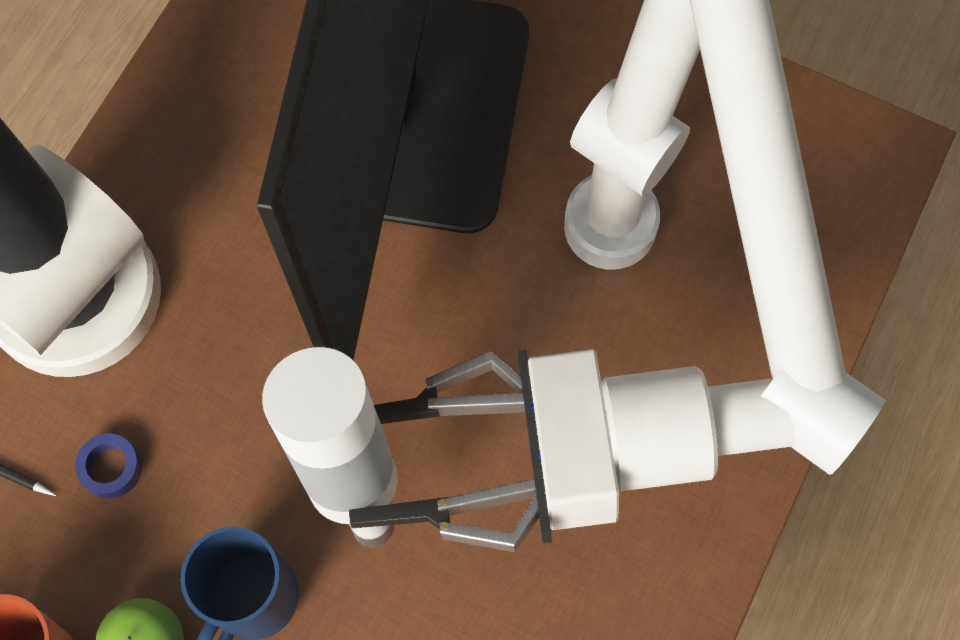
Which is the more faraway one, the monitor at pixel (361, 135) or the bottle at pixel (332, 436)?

the monitor

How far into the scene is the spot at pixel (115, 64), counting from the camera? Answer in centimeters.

~208.6 centimeters

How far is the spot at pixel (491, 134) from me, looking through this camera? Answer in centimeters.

~117.4 centimeters

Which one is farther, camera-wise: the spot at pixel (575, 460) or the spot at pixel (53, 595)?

the spot at pixel (53, 595)

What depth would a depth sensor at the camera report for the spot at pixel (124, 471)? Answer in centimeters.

~107.3 centimeters

